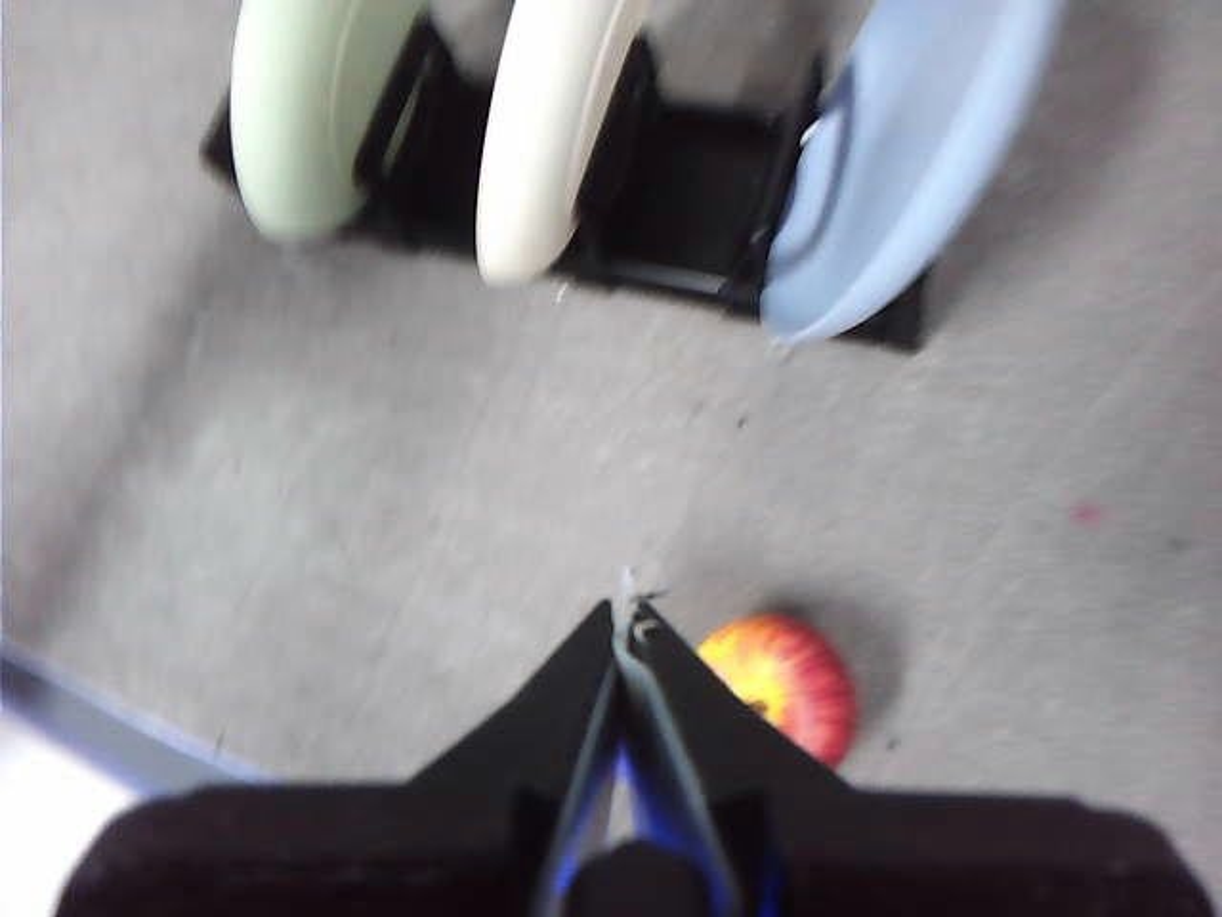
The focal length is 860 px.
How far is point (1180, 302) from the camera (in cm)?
39.5
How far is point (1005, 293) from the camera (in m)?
0.419
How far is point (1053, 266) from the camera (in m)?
0.416
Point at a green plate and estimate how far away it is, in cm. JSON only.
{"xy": [308, 106], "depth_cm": 39.5}
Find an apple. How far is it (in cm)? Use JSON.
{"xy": [781, 684], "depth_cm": 33.8}
